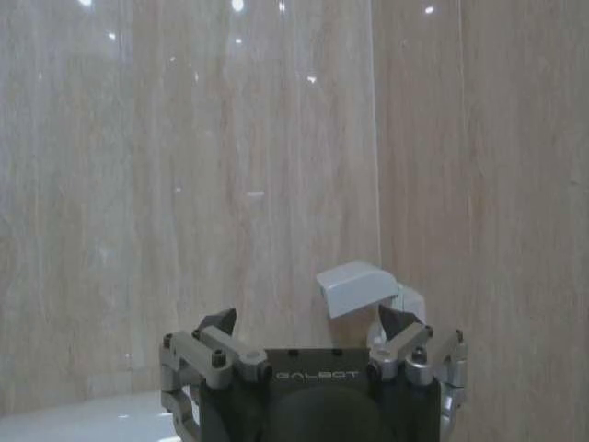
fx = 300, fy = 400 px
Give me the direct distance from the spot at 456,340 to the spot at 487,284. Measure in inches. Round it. 9 in.
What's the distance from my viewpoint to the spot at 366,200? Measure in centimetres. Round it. 60 cm.
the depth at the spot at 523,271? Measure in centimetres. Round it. 29 cm.
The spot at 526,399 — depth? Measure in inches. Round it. 11 in.
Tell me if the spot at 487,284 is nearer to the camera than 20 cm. No.
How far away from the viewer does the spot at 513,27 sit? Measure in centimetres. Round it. 30 cm.
